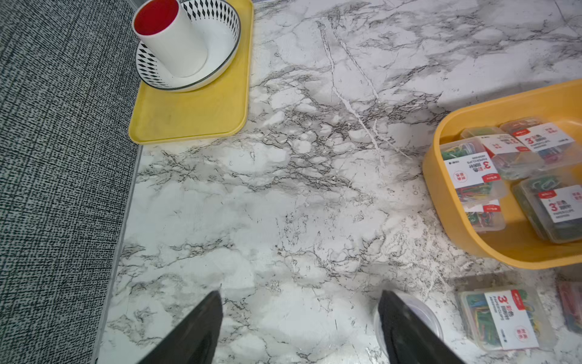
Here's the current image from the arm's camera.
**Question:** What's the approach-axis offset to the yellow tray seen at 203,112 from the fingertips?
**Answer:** 0.308 metres.

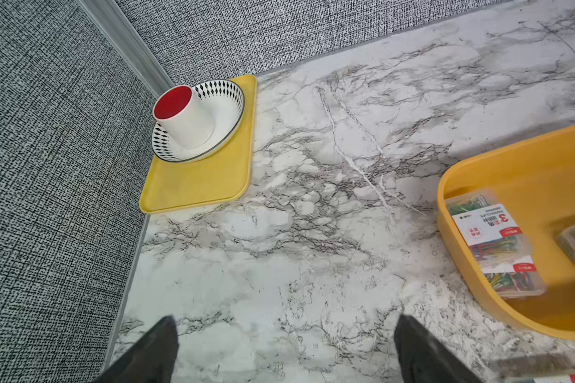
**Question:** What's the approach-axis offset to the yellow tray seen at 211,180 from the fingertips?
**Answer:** 0.336 metres.

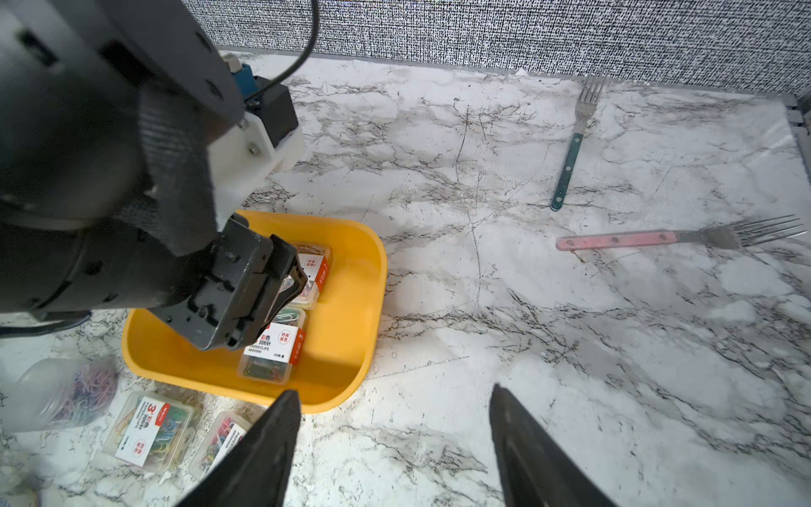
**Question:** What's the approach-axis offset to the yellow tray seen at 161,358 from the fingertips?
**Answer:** 0.145 metres.

